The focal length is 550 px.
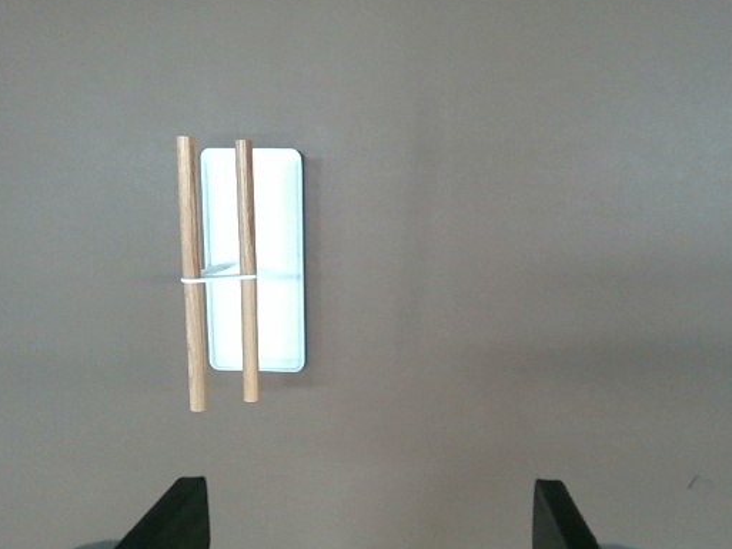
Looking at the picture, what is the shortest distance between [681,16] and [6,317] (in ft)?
2.59

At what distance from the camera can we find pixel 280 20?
0.58 metres

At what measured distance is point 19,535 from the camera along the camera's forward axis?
675 millimetres

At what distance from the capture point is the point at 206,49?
0.59 meters

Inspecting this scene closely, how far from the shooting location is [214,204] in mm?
605

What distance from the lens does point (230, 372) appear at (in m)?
0.63

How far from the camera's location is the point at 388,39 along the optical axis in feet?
1.89

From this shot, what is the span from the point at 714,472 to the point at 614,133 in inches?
15.58

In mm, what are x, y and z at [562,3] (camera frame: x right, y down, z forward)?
(198, -272, 554)

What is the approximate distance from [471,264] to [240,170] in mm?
254

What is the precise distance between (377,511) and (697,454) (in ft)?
1.21

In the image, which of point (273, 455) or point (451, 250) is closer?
point (451, 250)

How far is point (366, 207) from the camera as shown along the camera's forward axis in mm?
594

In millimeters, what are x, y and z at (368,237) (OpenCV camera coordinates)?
(4, -39, 597)

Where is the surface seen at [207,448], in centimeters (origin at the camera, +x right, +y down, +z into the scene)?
(-18.2, 20.1, 64.1)

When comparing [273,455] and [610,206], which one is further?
[273,455]

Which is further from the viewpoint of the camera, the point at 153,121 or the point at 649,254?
the point at 153,121

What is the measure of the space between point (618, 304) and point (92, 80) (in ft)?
1.99

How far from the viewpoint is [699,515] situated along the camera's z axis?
23.27 inches

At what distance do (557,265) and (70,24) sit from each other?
56.7 cm

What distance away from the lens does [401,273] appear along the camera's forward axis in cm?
59.8
